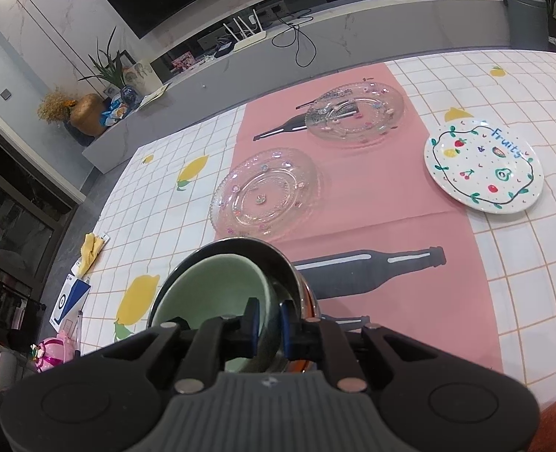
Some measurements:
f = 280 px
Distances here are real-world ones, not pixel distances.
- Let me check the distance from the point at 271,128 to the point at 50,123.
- 226.3 cm
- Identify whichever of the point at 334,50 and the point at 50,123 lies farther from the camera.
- the point at 50,123
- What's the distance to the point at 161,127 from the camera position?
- 161.6 cm
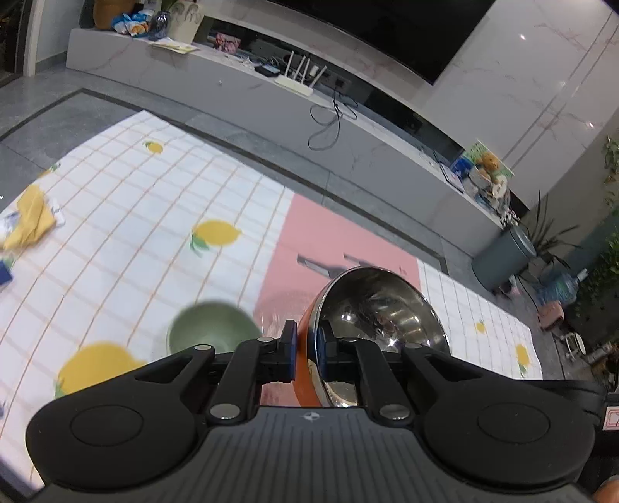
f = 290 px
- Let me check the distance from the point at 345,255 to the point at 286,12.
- 139.3 cm
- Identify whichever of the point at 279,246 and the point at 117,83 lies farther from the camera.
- the point at 117,83
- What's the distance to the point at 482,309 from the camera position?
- 59.5 cm
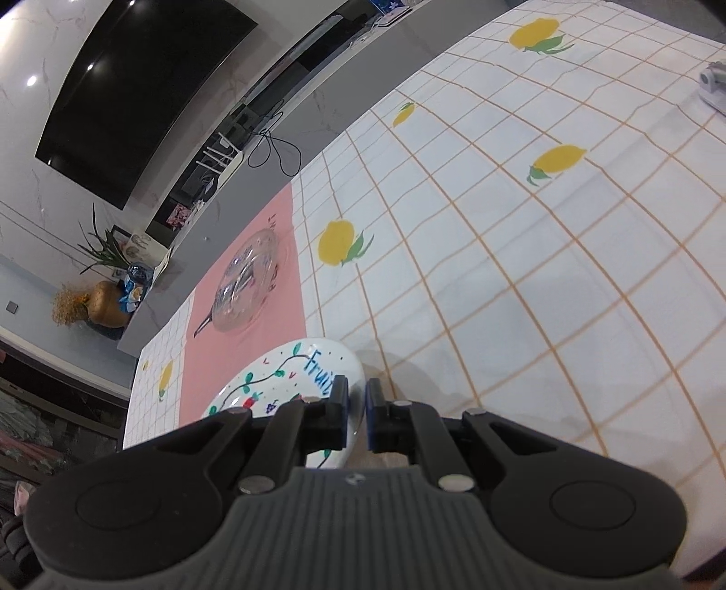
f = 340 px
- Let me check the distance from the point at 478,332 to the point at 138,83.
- 164.0 cm
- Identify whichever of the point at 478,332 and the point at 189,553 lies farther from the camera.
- the point at 478,332
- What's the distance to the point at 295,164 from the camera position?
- 133.5 cm
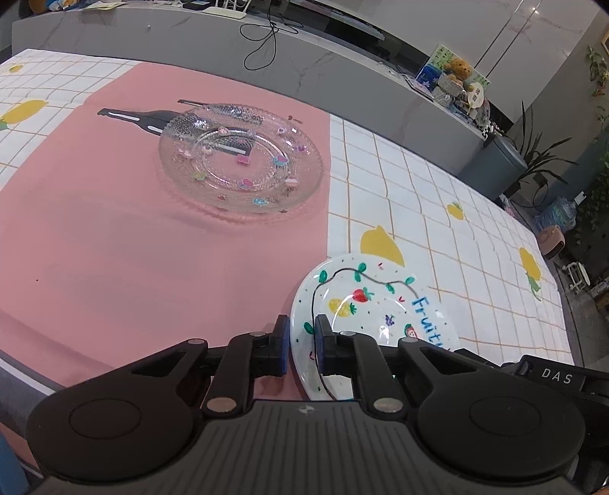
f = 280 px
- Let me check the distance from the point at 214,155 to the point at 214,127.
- 4.0 cm
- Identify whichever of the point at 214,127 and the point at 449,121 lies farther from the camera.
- the point at 449,121
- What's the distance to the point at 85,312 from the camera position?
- 12.3 cm
